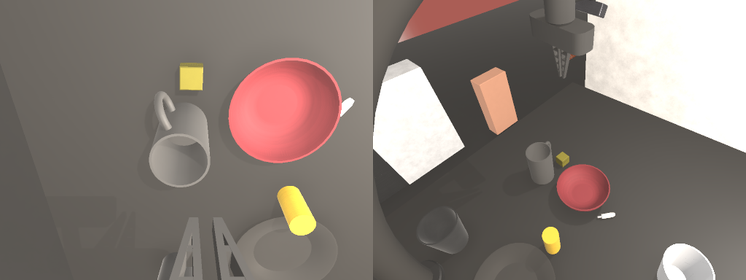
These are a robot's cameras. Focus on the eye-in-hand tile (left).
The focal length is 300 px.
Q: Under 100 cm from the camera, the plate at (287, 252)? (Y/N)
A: Y
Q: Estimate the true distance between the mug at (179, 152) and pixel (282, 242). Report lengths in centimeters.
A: 26.3 cm
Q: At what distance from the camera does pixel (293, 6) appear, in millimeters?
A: 372 mm
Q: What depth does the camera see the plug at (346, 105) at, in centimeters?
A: 41.2 cm
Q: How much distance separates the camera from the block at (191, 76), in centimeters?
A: 38.3 cm
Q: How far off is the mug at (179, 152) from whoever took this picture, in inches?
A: 17.1 in
